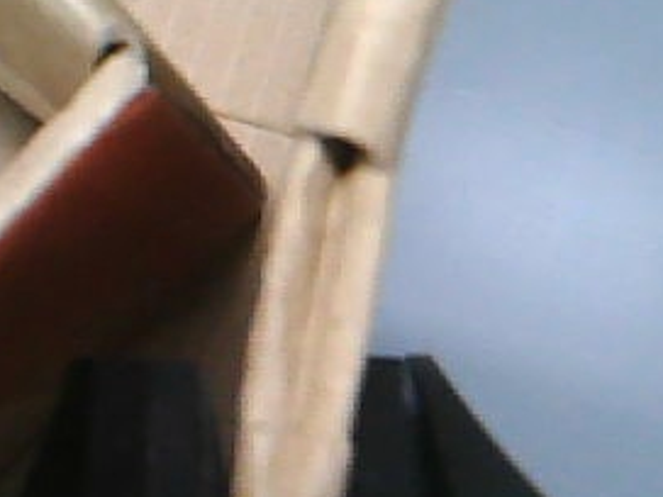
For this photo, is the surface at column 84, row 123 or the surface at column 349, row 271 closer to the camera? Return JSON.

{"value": "surface at column 349, row 271"}

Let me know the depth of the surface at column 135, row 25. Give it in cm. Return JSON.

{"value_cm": 13.0}

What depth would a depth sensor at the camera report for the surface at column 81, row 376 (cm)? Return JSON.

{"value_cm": 11.0}

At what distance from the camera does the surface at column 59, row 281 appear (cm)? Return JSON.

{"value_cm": 13.8}

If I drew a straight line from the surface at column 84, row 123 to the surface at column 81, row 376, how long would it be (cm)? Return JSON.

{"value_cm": 2.7}

